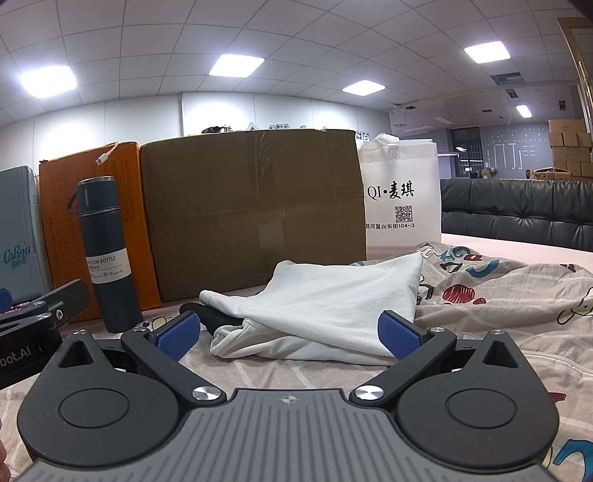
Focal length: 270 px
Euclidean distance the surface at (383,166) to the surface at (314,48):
3.05 meters
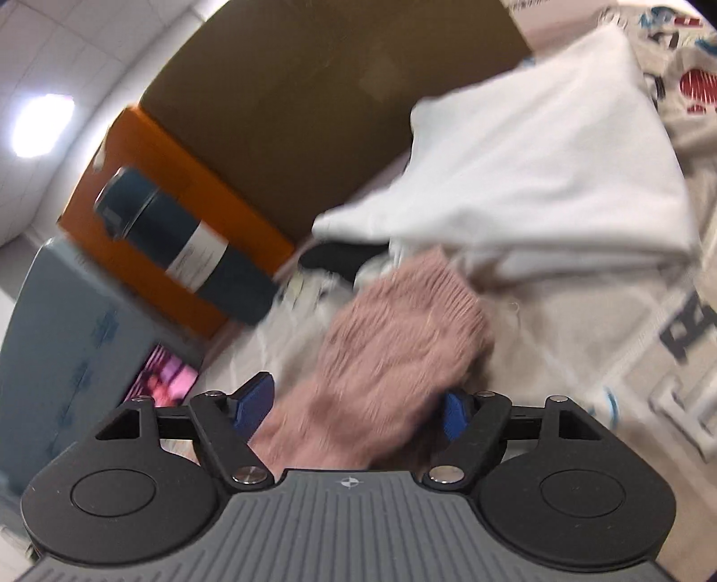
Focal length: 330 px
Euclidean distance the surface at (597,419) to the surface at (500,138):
0.17 meters
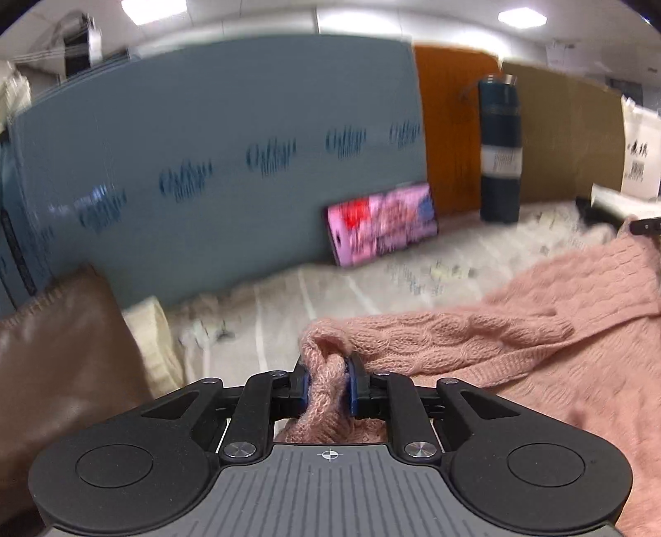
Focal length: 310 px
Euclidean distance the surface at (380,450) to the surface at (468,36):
5.39 meters
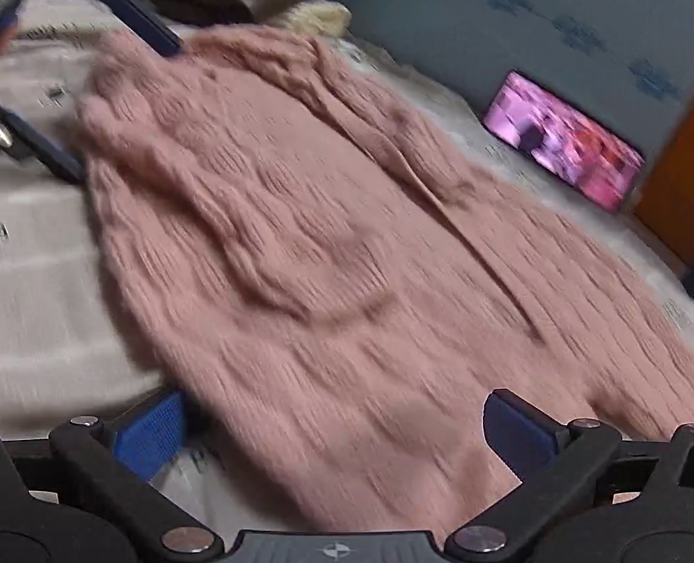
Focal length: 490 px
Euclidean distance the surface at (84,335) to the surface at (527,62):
0.47 meters
